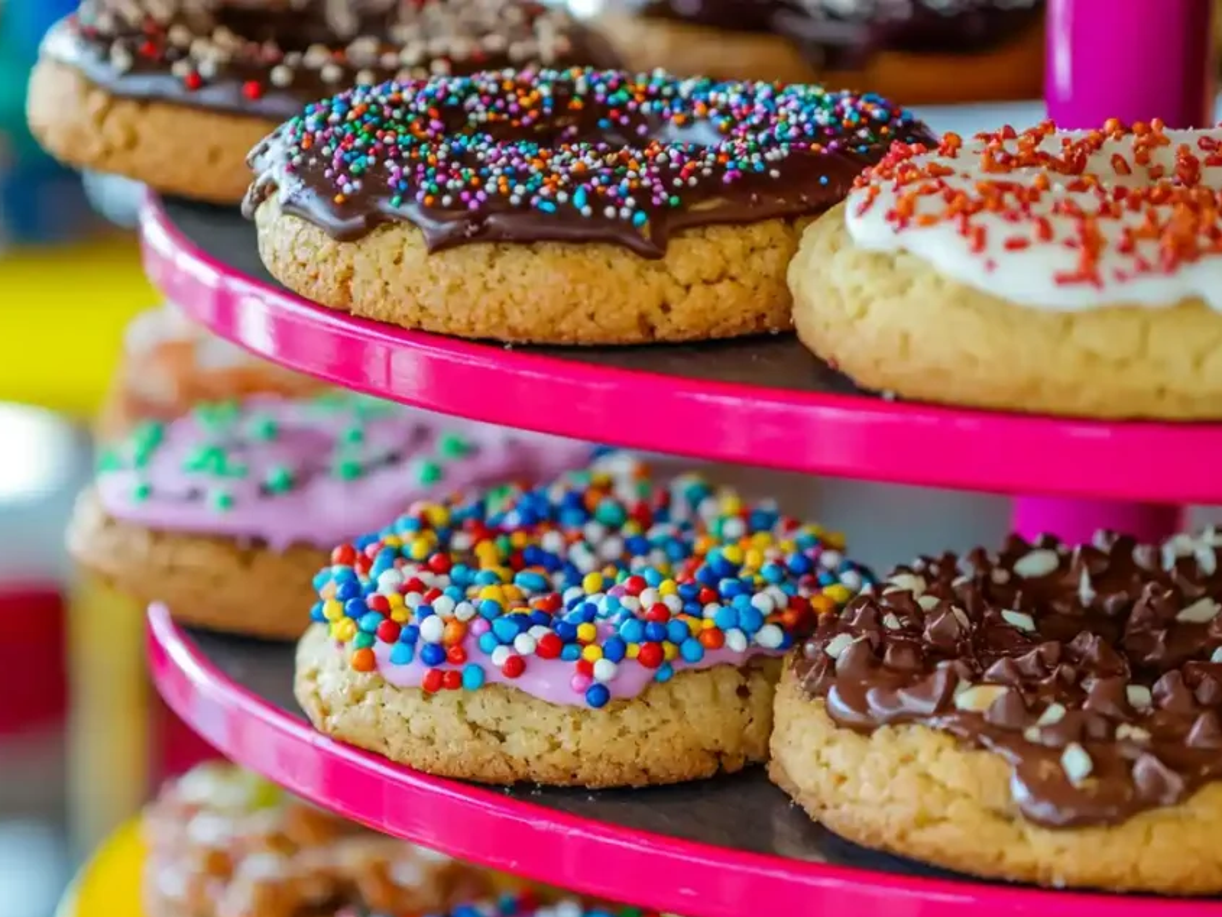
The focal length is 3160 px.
the pink frosted cookie at (571, 632) depth (m) = 0.45
the decorated cookie at (560, 198) depth (m) = 0.42
the spot at (464, 195) depth (m) = 0.43
the spot at (201, 605) depth (m) = 0.51
the spot at (321, 197) depth (m) = 0.44
the spot at (846, 760) depth (m) = 0.41
spatial distance the decorated cookie at (560, 198) to the pink frosted cookie at (571, 632) (m) = 0.06
